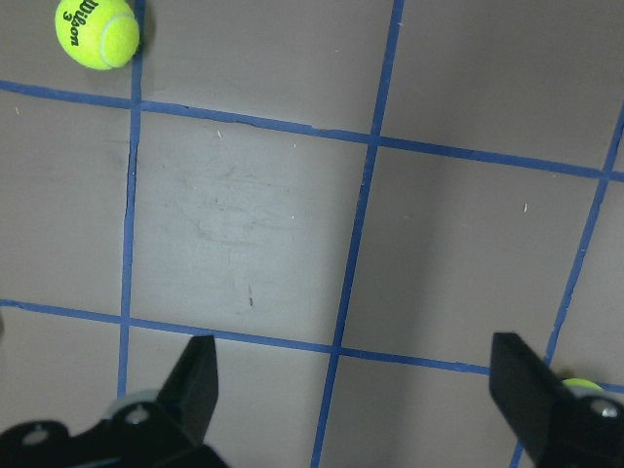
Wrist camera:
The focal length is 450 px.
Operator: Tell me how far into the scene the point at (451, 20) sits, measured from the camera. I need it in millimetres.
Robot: 445
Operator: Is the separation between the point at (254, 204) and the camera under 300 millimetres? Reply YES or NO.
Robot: NO.
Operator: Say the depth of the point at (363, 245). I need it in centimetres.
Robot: 49.1
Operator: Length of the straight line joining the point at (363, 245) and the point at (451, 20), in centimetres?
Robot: 24.1
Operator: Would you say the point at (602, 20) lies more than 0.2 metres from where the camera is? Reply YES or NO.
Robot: YES.
